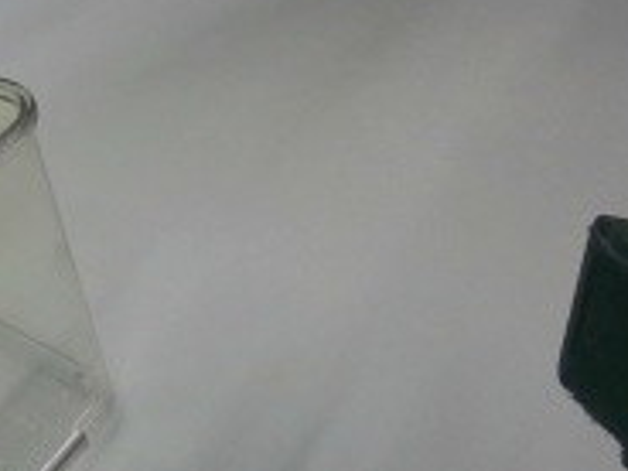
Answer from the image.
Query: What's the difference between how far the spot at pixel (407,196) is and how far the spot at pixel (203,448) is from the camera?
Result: The spot at pixel (407,196) sits deeper in the scene than the spot at pixel (203,448), by 6.7cm.
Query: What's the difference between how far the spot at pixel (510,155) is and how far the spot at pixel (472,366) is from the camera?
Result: The spot at pixel (510,155) sits deeper in the scene than the spot at pixel (472,366), by 6.2cm.
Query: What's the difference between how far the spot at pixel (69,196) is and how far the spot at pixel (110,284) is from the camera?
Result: The spot at pixel (69,196) sits deeper in the scene than the spot at pixel (110,284), by 3.0cm.
